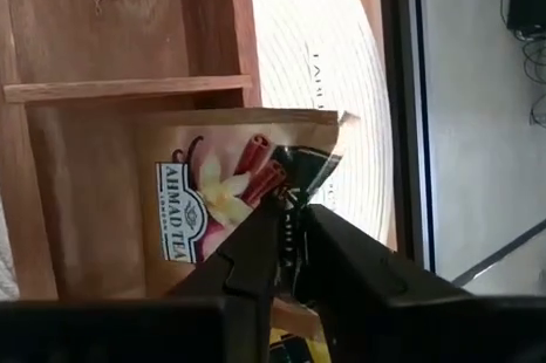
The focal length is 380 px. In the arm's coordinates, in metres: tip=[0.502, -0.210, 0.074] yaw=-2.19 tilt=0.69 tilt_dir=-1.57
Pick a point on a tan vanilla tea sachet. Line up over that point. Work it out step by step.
Tan vanilla tea sachet: pixel (229, 194)
Spot straight below the gripper: (191, 198)
Error right in the picture ≈ -0.015 m (measured parallel to the ground, though from here the point appears right of the landing spot)
Error up in the picture ≈ 0.007 m
Picture right, in the arm's axes = (cos(yaw), sin(yaw)) = (cos(-2.19), sin(-2.19)) = (-0.580, -0.814)
Picture up, in the arm's axes = (-sin(yaw), cos(yaw)) = (0.814, -0.580)
Move = error right * picture right + error up * picture up = -0.015 * (-0.580, -0.814) + 0.007 * (0.814, -0.580) = (0.014, 0.008) m
New position = tip + move = (0.502, -0.210) + (0.014, 0.008) = (0.516, -0.202) m
Distance to move = sqrt(0.014^2 + 0.008^2) = 0.016 m
Lined up already (within 0.02 m)? 0.016 < 0.02, so yes
